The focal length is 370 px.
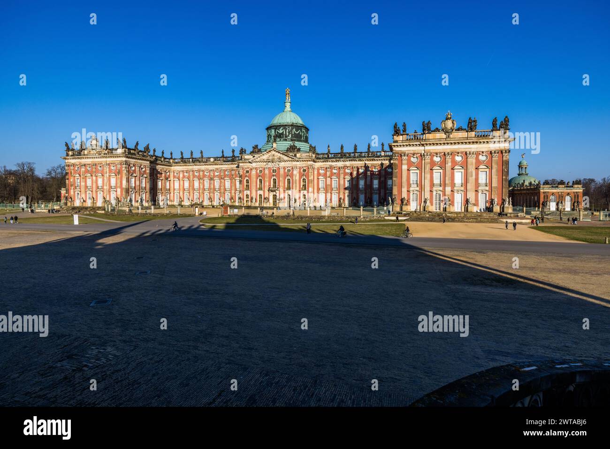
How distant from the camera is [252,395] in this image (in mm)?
6484

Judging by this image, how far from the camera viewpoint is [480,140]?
6066cm

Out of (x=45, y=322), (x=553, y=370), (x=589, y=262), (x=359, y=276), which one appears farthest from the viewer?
(x=589, y=262)

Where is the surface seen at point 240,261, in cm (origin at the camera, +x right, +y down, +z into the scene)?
(-369, 210, 2141)

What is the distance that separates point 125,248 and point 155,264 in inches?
294

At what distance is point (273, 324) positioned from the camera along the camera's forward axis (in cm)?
1048

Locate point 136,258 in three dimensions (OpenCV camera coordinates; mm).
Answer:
(-9857, 1974, 21844)

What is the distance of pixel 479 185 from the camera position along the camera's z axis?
2416 inches

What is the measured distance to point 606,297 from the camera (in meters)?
13.4

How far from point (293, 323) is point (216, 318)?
2311 millimetres

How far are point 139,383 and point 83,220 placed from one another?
189 ft

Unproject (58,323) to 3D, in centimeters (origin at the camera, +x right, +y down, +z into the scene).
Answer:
(-682, 275, 1034)

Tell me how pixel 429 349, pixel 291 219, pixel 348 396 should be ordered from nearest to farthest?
pixel 348 396
pixel 429 349
pixel 291 219

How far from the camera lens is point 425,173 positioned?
208 ft

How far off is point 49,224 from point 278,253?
41.2 m

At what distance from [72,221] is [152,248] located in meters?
37.8

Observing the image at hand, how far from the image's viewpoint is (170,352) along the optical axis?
8.51 m

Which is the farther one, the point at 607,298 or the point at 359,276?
the point at 359,276

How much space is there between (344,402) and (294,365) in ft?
5.85

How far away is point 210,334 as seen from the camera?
31.7 feet

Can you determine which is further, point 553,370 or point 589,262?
point 589,262

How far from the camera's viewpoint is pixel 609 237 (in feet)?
114

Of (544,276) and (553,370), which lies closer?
(553,370)
